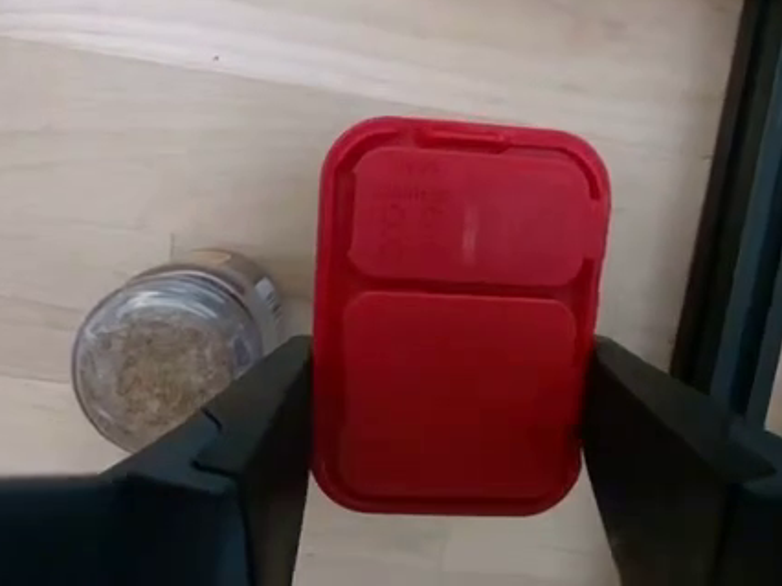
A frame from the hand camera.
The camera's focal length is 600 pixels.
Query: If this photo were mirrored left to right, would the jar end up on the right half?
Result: yes
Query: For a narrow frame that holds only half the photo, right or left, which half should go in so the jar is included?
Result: left
